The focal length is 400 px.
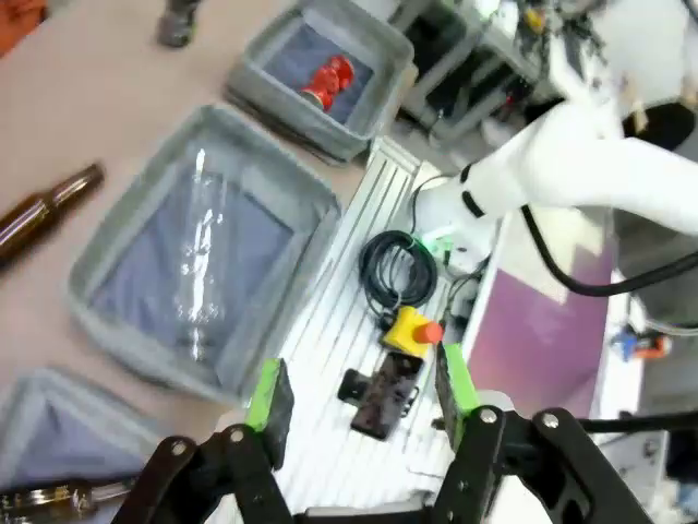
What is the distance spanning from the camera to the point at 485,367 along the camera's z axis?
2.424ft

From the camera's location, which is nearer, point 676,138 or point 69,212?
point 69,212

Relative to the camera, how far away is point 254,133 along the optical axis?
0.439m

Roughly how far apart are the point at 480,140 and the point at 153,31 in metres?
1.973

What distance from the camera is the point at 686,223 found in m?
0.351

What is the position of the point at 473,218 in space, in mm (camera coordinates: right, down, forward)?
(231, -92, 708)

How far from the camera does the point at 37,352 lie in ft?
1.093

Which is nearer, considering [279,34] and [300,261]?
[300,261]

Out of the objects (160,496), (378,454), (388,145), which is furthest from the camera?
(388,145)

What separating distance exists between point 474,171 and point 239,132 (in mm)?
427

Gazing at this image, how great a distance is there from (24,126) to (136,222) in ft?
0.776

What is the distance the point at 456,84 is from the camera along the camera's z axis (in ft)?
6.009

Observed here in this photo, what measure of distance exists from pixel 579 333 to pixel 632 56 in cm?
262.3

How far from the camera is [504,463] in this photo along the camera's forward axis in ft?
0.316

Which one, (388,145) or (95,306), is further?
(388,145)

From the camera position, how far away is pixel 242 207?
1.610ft

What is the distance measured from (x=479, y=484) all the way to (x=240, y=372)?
385 millimetres

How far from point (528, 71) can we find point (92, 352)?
1744mm

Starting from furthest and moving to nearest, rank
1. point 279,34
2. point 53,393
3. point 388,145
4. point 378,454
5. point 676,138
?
1. point 676,138
2. point 388,145
3. point 378,454
4. point 279,34
5. point 53,393

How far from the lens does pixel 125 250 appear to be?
15.74 inches

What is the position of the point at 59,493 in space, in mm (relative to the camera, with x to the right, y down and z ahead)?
(-287, 223, 266)

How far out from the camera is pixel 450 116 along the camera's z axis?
1876mm

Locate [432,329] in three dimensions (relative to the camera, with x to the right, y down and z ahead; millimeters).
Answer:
(140, 103, 655)
